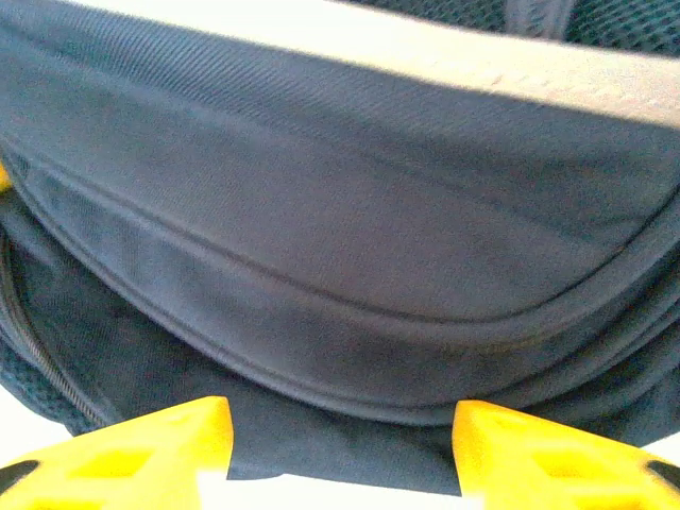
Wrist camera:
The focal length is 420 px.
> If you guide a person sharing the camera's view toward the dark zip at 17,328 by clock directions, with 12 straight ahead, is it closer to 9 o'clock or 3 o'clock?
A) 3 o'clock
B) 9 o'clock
B
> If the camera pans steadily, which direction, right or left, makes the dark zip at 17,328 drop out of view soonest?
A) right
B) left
A
